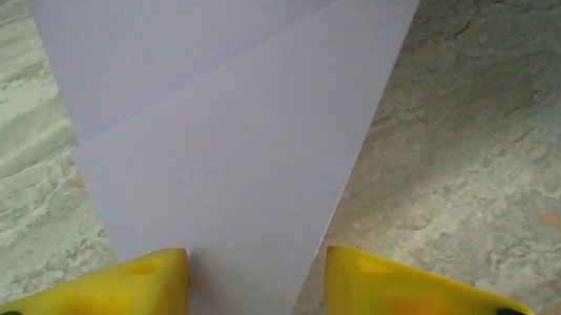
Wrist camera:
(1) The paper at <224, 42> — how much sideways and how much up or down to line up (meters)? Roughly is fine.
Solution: Left 0.01 metres, up 0.04 metres.
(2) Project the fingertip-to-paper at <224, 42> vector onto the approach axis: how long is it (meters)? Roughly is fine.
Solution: Roughly 0.03 metres.
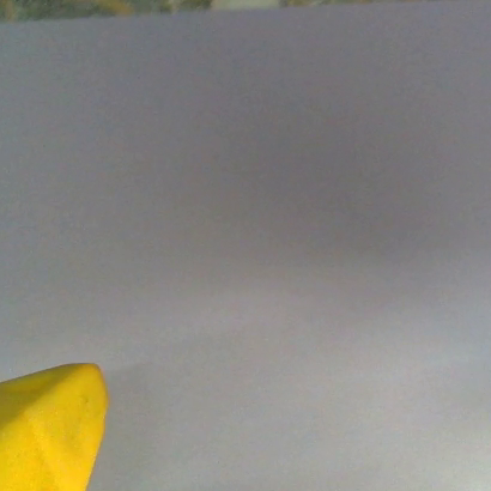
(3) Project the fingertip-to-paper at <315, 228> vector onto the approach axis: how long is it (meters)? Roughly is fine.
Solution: Roughly 0.04 metres.
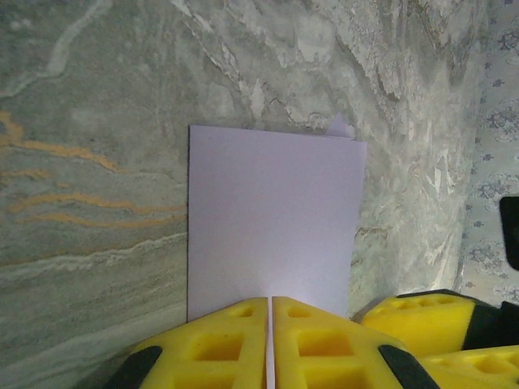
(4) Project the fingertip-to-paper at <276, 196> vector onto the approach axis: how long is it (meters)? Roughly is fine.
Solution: Roughly 0.02 metres.
